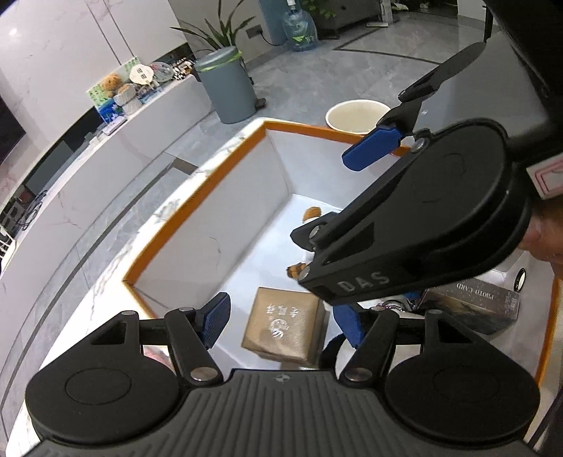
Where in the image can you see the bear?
(311, 213)

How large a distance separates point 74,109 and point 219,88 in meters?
0.892

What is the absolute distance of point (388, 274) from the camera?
0.073 metres

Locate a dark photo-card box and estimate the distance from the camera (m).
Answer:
[468,306], 0.151 m

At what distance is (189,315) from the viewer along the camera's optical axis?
0.337 ft

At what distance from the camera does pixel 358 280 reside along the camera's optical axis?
8.5 centimetres

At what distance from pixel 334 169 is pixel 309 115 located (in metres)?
1.041

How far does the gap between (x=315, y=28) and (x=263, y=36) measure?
1.463 feet

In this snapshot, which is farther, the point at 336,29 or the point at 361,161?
the point at 336,29

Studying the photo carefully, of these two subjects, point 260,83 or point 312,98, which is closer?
point 312,98

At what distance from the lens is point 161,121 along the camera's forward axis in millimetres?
1284

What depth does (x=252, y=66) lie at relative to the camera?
1798mm

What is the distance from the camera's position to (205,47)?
1.428 meters

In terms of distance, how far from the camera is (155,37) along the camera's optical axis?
115.0cm

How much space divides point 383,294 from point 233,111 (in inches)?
54.67

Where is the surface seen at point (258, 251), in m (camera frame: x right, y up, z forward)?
(-0.027, -0.017, 0.289)

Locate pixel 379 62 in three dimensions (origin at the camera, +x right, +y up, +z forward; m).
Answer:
(0.646, 1.157, 1.384)

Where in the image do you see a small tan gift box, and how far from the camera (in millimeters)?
[283, 325], 195 millimeters

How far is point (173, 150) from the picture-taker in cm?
134.4

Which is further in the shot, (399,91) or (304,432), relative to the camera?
(399,91)
